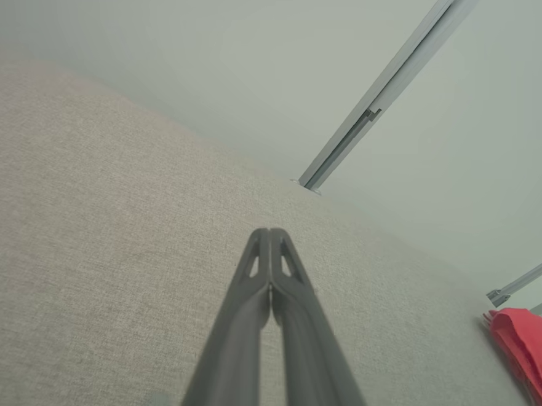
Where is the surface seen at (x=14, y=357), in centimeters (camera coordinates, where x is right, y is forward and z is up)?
(-13.1, 14.7, -7.9)

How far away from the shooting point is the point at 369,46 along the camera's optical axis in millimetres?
655

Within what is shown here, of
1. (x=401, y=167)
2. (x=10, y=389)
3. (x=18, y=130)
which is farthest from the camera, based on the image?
(x=401, y=167)

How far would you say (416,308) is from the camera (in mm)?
398

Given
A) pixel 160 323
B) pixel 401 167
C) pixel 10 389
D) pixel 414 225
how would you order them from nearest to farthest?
pixel 10 389 < pixel 160 323 < pixel 401 167 < pixel 414 225

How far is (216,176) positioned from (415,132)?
625 mm

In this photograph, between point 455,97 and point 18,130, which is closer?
point 18,130

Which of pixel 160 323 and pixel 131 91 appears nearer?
pixel 160 323

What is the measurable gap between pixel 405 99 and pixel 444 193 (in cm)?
34.5

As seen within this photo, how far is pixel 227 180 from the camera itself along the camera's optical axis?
373 mm

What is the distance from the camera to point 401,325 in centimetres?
34.4

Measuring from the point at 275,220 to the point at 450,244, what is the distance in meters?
0.930

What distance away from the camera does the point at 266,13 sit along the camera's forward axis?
1.974 ft

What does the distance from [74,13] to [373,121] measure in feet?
2.215

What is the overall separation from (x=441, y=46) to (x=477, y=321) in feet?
1.907

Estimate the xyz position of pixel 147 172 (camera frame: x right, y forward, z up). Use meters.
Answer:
(-0.120, 0.298, 0.030)

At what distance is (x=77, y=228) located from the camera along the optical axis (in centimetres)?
21.3

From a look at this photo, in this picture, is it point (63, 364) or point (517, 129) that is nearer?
point (63, 364)

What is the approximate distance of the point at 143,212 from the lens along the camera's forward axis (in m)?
0.256

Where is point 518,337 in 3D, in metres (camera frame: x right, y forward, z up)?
(0.364, 0.417, -0.198)

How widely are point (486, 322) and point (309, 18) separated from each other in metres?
0.664

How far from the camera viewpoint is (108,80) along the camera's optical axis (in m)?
0.643

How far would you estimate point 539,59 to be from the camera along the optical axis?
0.688m
